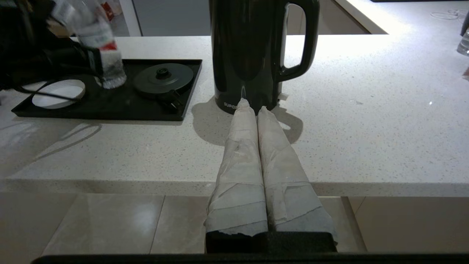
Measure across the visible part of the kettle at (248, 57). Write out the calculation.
Physical size: about 17.4 cm
Opposite edges: (212, 57), (314, 57)
Apparent size = 314 - 212 = 102 px
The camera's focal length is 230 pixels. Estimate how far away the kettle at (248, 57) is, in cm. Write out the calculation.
Depth = focal length * physical size / apparent size = 230 * 17.4 / 102 = 39.2 cm
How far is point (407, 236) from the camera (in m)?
0.813
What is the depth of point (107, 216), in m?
1.208
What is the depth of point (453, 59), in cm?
62.8
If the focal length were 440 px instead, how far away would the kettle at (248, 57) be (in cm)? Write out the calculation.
Depth = focal length * physical size / apparent size = 440 * 17.4 / 102 = 75.1 cm
